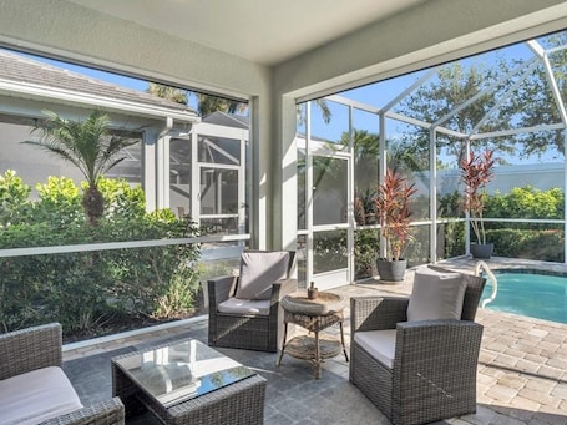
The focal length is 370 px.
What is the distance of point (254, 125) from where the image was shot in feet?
17.9

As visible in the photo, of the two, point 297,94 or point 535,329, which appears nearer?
point 535,329

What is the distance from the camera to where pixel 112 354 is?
397 cm

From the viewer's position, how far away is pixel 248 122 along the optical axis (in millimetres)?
5485

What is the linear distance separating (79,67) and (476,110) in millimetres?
8278

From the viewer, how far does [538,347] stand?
3.75m

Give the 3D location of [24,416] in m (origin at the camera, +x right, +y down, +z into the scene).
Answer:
(-1.21, 0.96, 1.91)

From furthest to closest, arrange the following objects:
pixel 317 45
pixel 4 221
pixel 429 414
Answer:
pixel 317 45 > pixel 4 221 > pixel 429 414

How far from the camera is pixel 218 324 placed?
3951 mm

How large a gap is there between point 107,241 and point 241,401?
115 inches

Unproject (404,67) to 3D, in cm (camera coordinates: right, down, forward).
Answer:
(139, -165, 412)

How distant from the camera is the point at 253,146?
546 cm

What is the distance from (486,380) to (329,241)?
362 cm

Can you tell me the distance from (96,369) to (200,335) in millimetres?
1103

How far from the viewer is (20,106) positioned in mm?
3964

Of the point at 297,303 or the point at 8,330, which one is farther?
the point at 8,330

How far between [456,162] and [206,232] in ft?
23.3

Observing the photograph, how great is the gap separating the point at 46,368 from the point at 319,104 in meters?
5.10

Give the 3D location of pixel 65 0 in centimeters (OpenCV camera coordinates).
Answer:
(-206, -203, 375)

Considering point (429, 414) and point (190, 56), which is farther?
point (190, 56)

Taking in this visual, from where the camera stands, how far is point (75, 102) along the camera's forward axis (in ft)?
13.8

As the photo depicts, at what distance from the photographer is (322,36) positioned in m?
4.34

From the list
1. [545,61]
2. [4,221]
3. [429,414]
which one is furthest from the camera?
[545,61]
